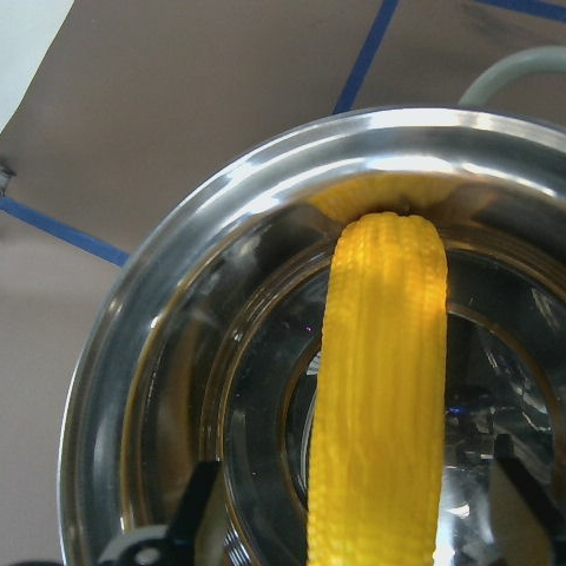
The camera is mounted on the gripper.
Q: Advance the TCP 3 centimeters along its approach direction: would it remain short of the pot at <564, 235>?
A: yes
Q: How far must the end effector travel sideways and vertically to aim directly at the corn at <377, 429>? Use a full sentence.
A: Getting the TCP in line with the corn at <377, 429> takes 1.0 centimeters right and 0.5 centimeters up.
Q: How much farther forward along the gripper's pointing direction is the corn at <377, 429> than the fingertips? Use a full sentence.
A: The forward offset of the corn at <377, 429> from the gripper's fingertips along the gripper's axis is 2.7 centimeters.
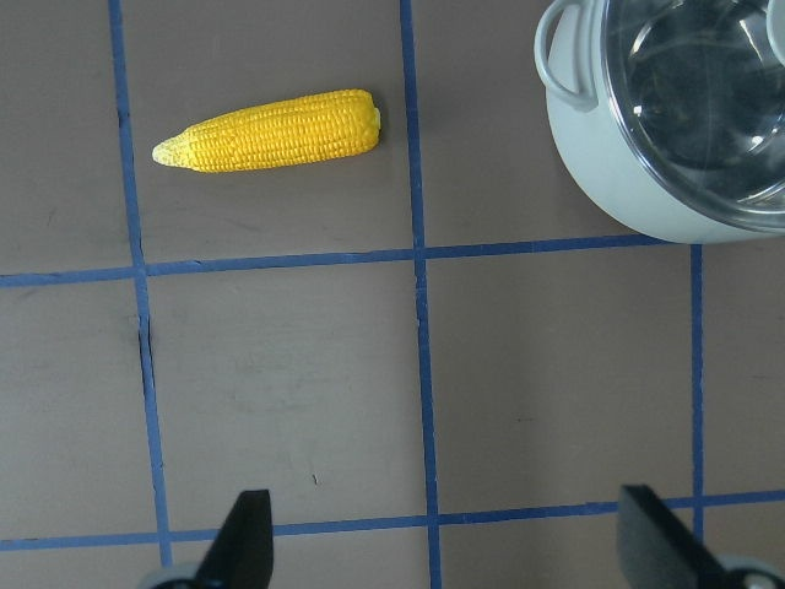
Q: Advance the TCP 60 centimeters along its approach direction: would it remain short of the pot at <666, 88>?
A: no
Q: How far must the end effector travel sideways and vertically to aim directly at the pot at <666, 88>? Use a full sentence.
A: Getting the TCP in line with the pot at <666, 88> takes 19.4 centimeters right and 18.6 centimeters up.
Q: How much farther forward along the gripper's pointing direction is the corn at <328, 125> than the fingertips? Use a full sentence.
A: The forward offset of the corn from the gripper's fingertips along the gripper's axis is 29.2 centimeters.
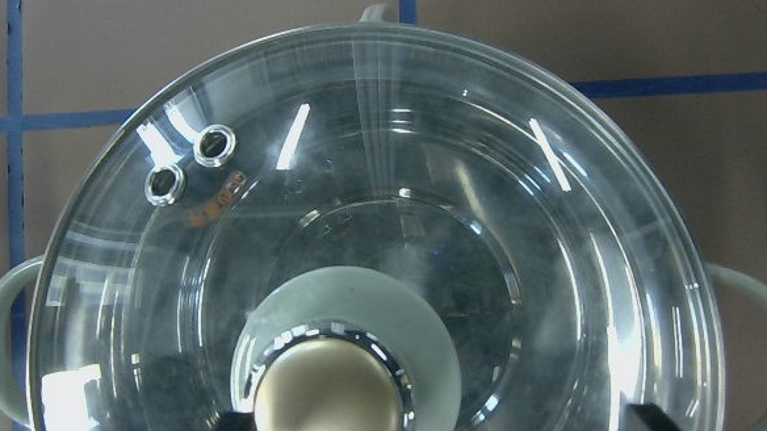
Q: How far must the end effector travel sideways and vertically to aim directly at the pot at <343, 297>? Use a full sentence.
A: Getting the TCP in line with the pot takes 2.5 centimeters left and 2.9 centimeters up.
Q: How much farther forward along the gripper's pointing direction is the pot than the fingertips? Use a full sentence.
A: The forward offset of the pot from the gripper's fingertips along the gripper's axis is 1.4 centimeters.
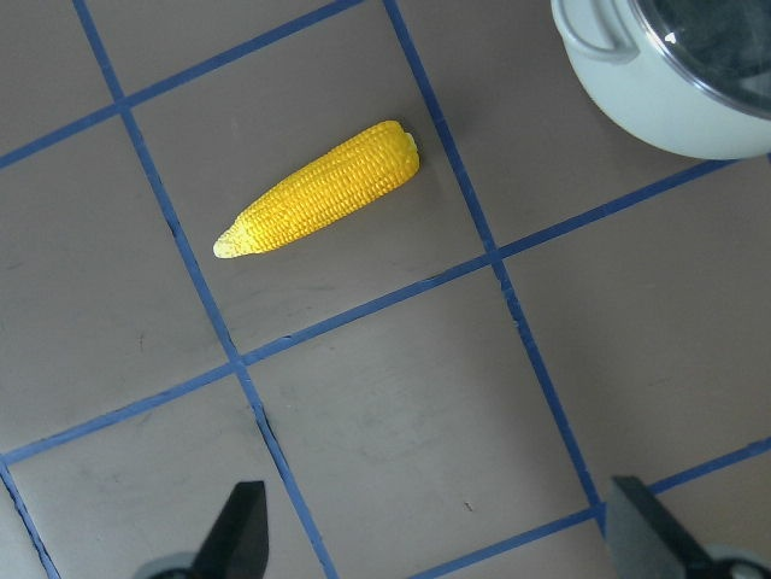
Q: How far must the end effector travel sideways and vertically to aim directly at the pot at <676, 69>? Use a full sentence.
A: Getting the TCP in line with the pot takes 15.4 centimeters right and 16.8 centimeters up.
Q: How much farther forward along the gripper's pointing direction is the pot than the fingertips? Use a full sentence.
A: The forward offset of the pot from the gripper's fingertips along the gripper's axis is 17.9 centimeters.
